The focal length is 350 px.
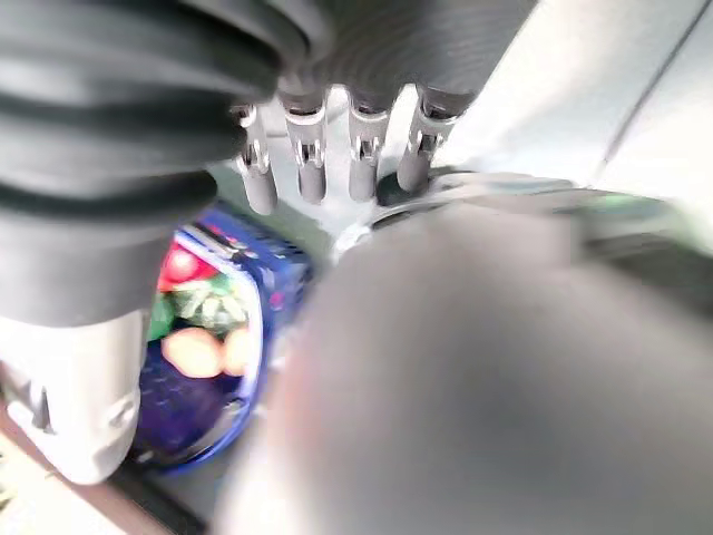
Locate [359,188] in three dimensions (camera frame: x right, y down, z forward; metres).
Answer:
(0.009, -0.048, 0.172)

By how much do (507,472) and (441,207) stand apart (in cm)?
13.3

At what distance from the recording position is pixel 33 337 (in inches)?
3.32

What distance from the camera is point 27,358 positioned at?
0.302 ft

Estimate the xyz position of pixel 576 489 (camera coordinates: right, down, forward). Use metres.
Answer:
(0.046, 0.040, 0.070)

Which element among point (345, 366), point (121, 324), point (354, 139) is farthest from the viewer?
point (354, 139)

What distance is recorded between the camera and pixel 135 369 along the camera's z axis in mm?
112

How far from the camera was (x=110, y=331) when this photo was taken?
9.1cm

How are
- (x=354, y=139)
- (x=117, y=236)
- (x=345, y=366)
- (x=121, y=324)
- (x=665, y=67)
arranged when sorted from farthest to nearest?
(x=665, y=67), (x=354, y=139), (x=345, y=366), (x=121, y=324), (x=117, y=236)

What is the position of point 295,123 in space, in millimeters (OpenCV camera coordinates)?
(-18, -64, 136)

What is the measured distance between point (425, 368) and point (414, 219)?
9.3 centimetres

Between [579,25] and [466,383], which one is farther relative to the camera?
[579,25]

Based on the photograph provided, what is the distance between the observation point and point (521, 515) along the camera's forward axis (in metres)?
0.070

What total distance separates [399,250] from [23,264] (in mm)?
130

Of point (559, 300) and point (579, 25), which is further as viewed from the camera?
point (579, 25)

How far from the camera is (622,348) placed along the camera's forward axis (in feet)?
0.289

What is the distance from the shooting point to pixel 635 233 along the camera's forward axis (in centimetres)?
11.9

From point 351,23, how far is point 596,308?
95 millimetres

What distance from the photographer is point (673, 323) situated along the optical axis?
0.088 metres

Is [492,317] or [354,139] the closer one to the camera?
[492,317]

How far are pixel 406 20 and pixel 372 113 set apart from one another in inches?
2.72

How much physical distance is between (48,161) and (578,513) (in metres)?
0.107

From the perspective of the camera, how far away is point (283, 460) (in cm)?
10.5
